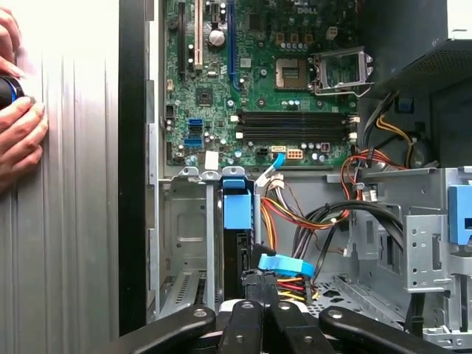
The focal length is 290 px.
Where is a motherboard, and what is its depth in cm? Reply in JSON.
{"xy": [268, 75], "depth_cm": 37.4}
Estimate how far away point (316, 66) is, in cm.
37.3
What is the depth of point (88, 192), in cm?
37.6
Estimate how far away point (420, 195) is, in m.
0.26
